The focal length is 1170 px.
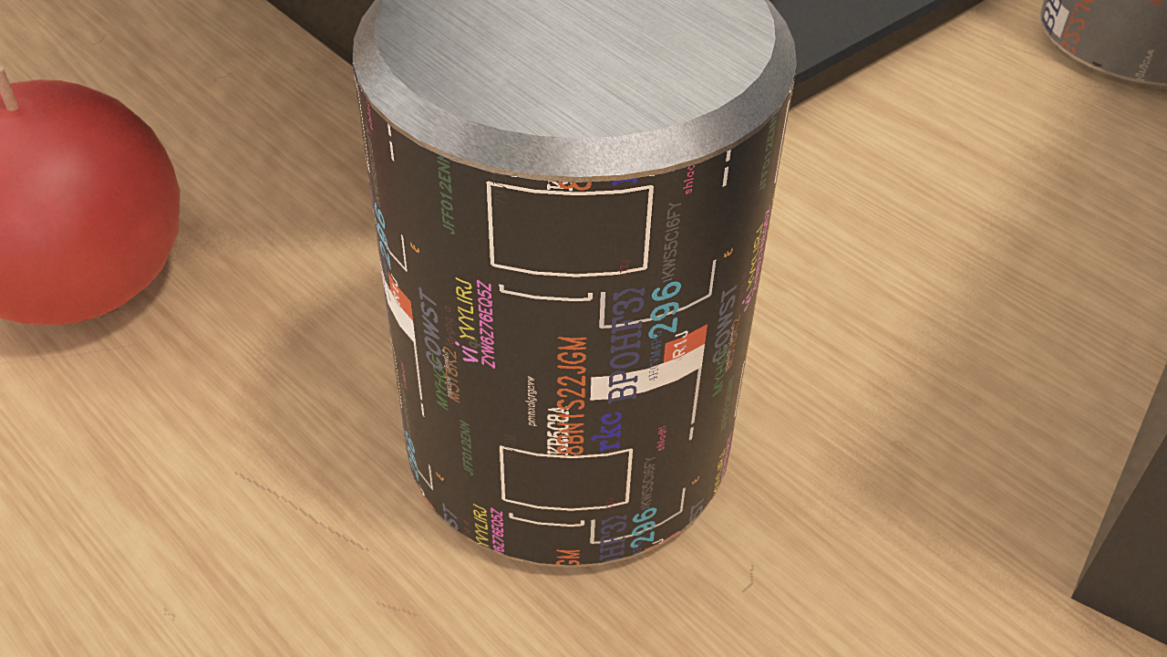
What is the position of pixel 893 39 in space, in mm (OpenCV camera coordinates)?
(102, -95, 385)

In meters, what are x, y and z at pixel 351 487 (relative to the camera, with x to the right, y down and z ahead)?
(-0.052, 0.036, 0.262)

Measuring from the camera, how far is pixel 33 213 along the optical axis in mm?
257

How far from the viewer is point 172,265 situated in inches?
12.26

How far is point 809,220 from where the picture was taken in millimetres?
330

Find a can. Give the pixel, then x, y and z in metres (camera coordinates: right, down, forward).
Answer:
(571, 254), at (-0.002, -0.012, 0.181)

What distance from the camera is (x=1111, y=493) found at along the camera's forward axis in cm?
26.5

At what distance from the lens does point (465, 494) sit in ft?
0.774

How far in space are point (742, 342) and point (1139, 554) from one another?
0.288ft

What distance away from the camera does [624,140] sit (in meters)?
0.171

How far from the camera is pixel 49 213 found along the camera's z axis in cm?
25.9

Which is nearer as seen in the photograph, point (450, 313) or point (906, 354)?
point (450, 313)

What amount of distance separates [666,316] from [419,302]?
0.142ft

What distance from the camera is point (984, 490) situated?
26.5 cm

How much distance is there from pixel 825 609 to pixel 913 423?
5.8 centimetres

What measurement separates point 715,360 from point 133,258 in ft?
0.475

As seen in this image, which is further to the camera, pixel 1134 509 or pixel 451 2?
pixel 1134 509

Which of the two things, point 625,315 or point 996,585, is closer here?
point 625,315
